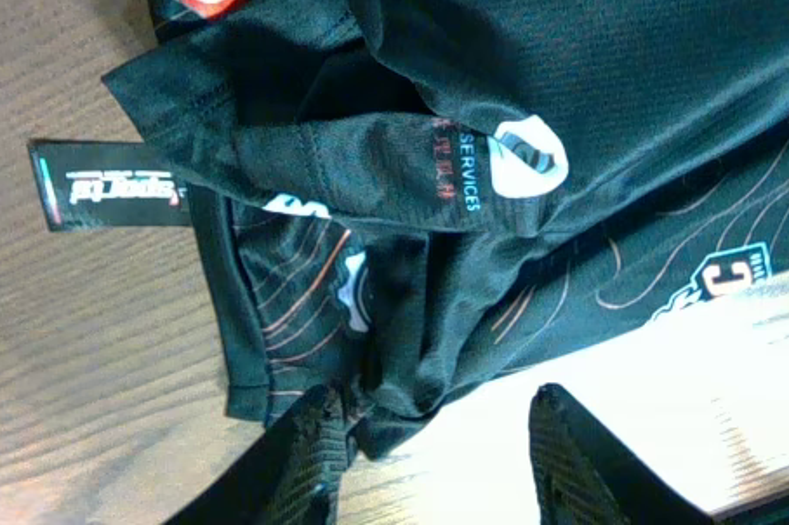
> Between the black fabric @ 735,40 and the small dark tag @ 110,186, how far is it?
about 0.197 m
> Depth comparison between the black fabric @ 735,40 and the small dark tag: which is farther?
the small dark tag
